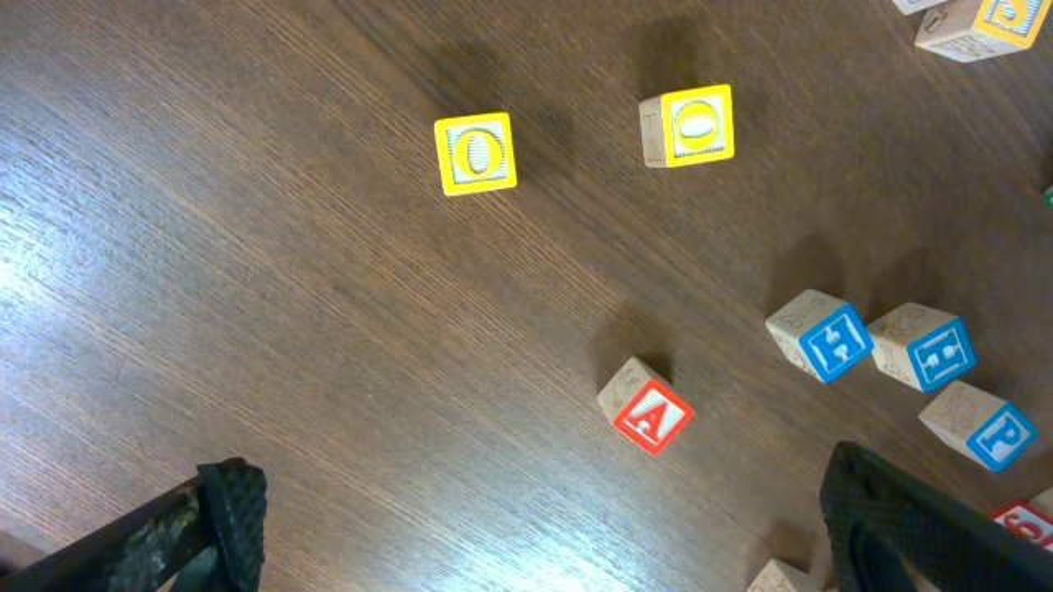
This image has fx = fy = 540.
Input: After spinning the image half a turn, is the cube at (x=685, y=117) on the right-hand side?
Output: No.
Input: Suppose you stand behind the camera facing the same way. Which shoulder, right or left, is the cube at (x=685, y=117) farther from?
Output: Left.
